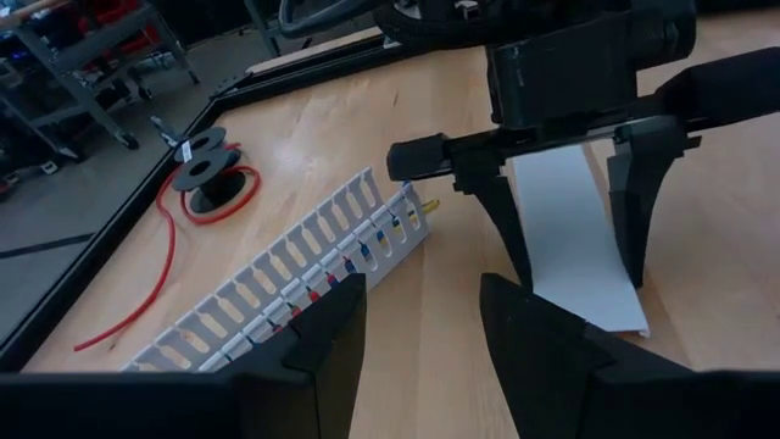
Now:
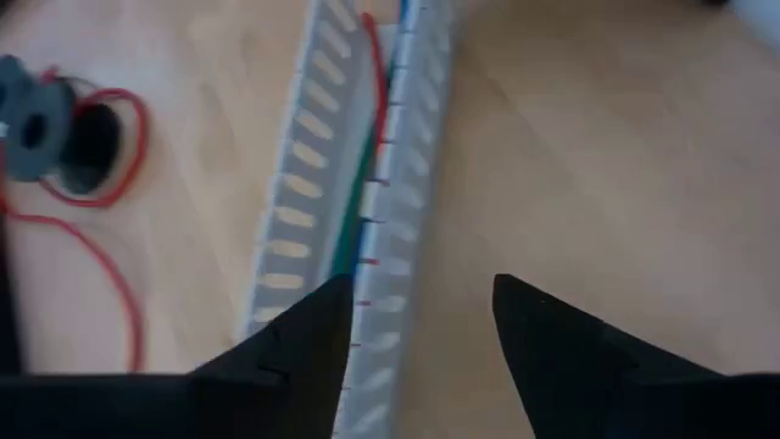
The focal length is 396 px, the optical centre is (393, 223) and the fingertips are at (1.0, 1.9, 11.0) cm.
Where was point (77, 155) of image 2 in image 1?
[208, 192]
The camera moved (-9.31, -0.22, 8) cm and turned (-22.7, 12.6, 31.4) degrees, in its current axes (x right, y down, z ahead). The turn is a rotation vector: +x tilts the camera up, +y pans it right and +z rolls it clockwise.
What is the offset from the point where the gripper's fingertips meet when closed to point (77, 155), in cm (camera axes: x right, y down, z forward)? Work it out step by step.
In image 1: (208, 192)
Lens distortion: small, but the point shifts too little to triangulate reliably
Estimated depth ≈ 25.6 cm
Right of the camera ≈ -20.7 cm
Down from the camera ≈ -4.4 cm
Offset = (right, down, depth) − fingertips = (-20.7, -4.4, 25.6) − (1.0, 1.9, 11.0) = (-21.7, -6.3, 14.6) cm
Is that point where the fingertips would close? no
